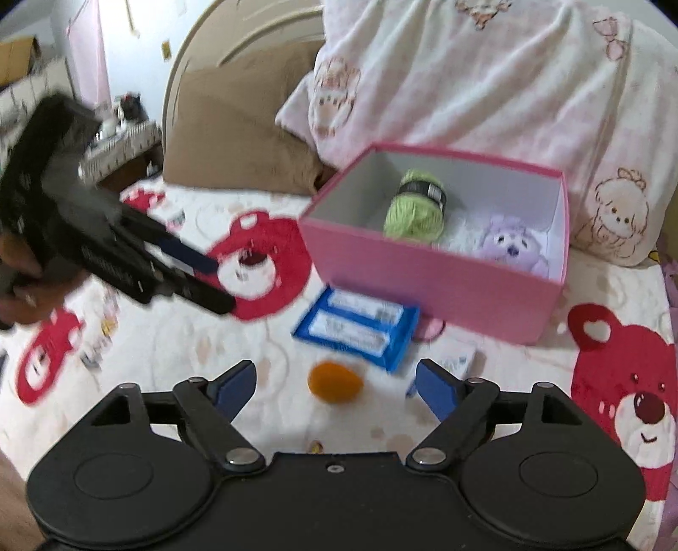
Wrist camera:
Operator: Locate the brown cushion and estimate the distance from the camera (millimeters). It may not be in the frame, in which case answer "NOT_FOUND".
Robot: (237, 136), 592 millimetres
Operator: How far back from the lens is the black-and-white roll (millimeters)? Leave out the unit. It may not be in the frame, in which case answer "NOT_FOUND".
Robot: NOT_FOUND
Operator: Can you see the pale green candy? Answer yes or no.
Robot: no
